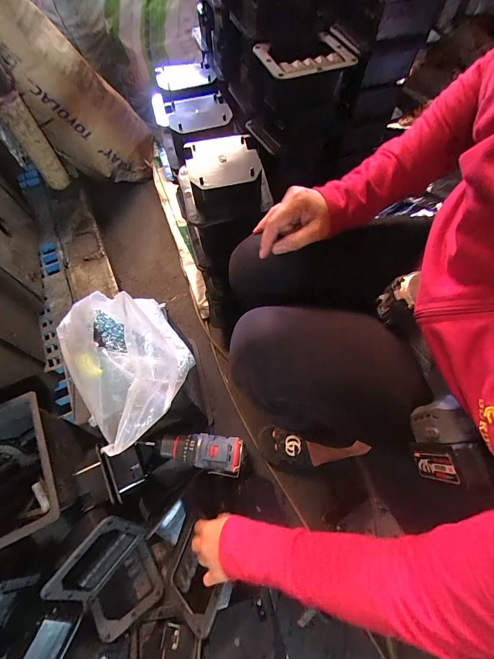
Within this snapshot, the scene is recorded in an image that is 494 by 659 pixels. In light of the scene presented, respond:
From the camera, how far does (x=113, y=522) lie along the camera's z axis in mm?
544

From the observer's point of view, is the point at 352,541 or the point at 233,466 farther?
the point at 233,466

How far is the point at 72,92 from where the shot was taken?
3.411 ft

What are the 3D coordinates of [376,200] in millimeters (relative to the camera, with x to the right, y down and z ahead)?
(164, -163, 380)

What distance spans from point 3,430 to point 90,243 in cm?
59.4

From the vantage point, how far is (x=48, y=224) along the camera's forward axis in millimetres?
993

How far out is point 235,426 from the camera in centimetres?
74.9

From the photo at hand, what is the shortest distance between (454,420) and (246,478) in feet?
1.638

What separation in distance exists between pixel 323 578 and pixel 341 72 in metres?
0.726

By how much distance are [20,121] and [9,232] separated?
13.61 inches

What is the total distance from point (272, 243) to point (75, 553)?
1.985ft

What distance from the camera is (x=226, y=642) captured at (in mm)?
514

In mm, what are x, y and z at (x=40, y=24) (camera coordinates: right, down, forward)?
(-641, -945, 928)

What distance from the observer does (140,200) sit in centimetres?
130.6

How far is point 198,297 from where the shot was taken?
930 millimetres

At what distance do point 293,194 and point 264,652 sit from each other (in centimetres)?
73.3

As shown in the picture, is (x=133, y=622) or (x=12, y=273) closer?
(x=133, y=622)

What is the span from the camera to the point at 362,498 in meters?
0.652

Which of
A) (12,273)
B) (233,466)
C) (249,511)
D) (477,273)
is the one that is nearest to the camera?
(477,273)

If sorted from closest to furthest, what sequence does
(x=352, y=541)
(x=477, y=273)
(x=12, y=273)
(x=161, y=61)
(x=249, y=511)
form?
(x=477, y=273) < (x=352, y=541) < (x=249, y=511) < (x=12, y=273) < (x=161, y=61)

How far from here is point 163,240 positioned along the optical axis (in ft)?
3.611

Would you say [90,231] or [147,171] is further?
[147,171]

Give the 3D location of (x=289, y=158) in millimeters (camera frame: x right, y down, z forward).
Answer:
(94, -380, 665)
